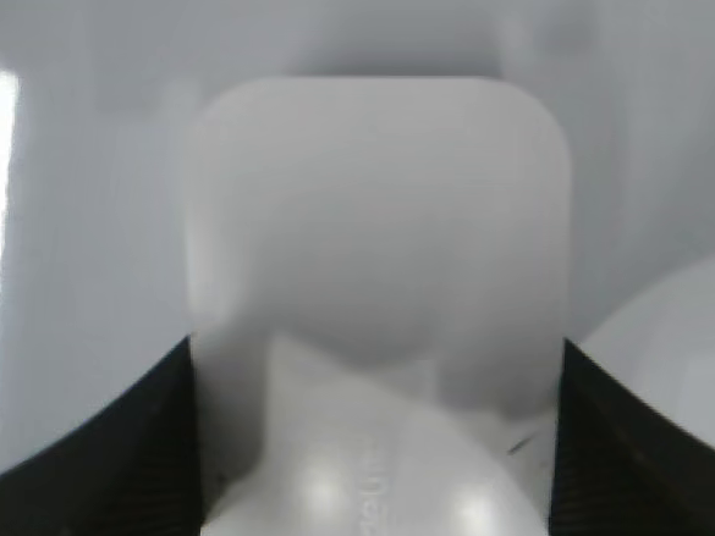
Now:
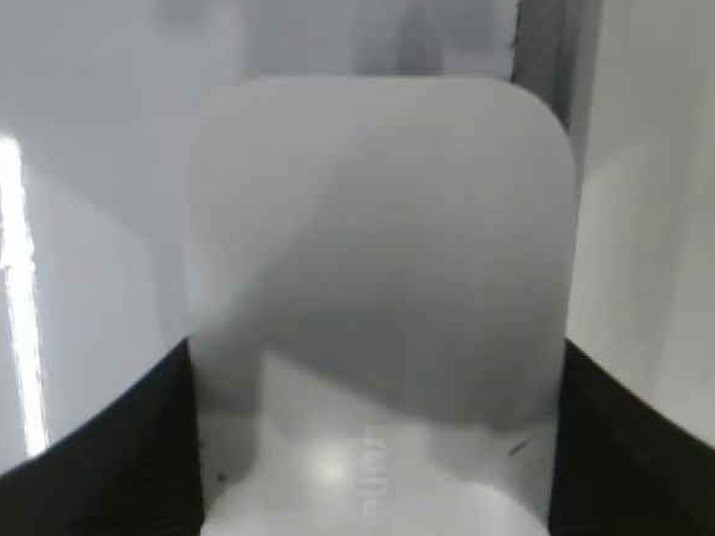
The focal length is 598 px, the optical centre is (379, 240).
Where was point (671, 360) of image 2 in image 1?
out of view
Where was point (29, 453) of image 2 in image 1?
out of view
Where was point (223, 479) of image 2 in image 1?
moved
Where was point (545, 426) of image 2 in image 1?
moved
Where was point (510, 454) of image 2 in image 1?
moved
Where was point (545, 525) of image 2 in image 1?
moved
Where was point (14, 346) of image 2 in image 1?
out of view
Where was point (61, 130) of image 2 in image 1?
out of view
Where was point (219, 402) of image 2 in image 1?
moved
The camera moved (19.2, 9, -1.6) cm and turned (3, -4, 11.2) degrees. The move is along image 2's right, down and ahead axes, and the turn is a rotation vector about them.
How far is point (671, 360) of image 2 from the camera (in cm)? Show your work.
In image 1: out of view, so can't triangulate
Depth by eye: about 16.3 cm
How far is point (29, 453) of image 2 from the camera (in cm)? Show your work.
In image 1: out of view, so can't triangulate
Depth by eye: about 17.2 cm
